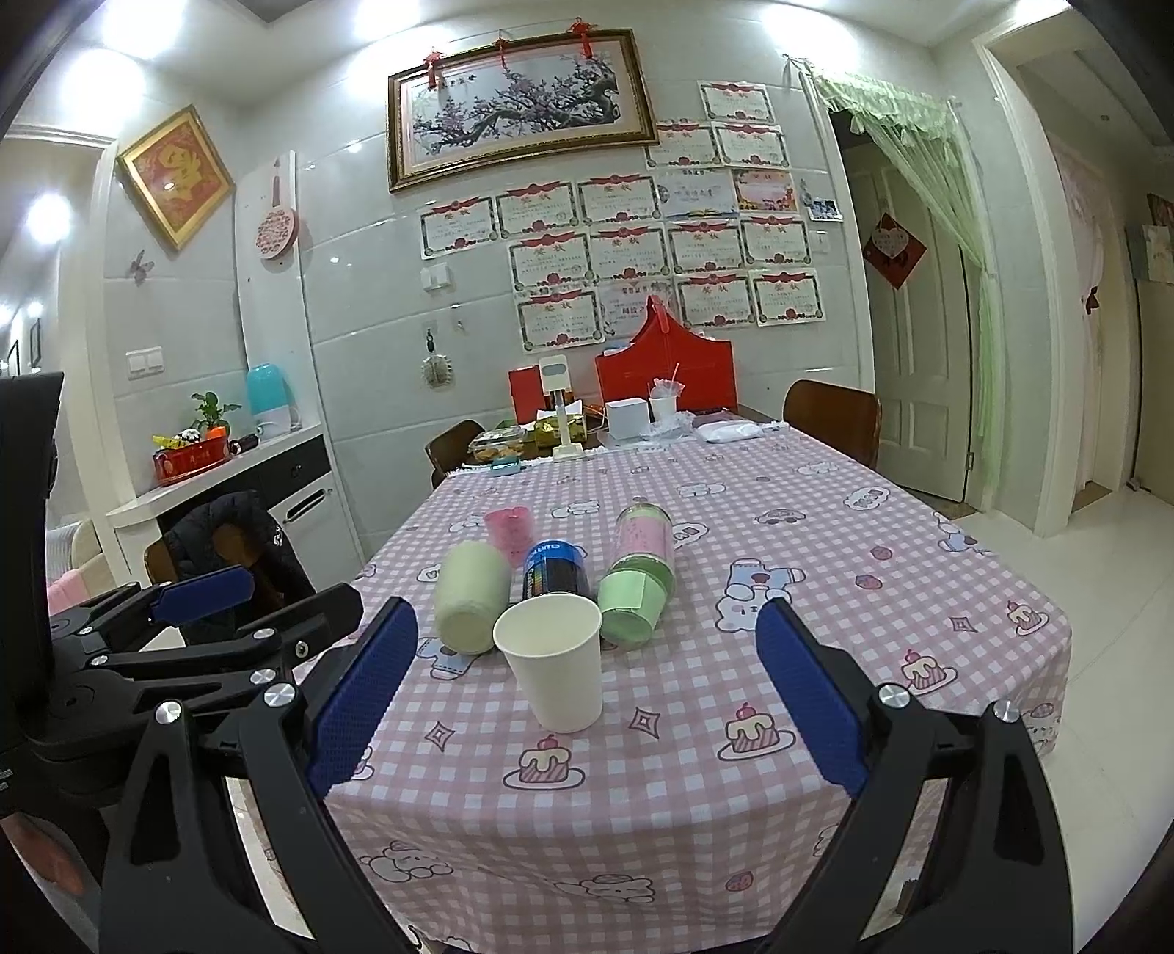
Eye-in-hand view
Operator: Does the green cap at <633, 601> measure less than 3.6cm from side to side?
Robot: No.
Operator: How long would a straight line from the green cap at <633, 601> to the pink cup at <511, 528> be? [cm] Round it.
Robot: 22cm.
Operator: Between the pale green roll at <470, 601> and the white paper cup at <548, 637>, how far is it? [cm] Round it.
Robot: 9cm.
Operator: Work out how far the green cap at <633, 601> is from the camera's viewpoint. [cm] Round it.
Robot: 37cm.
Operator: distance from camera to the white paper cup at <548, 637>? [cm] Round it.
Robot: 32cm.
